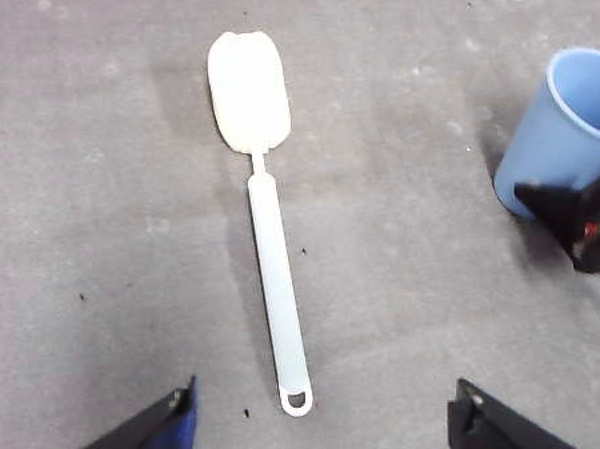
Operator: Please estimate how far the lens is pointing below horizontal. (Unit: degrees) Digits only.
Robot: 54
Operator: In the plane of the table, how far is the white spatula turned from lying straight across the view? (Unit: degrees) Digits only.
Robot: 75
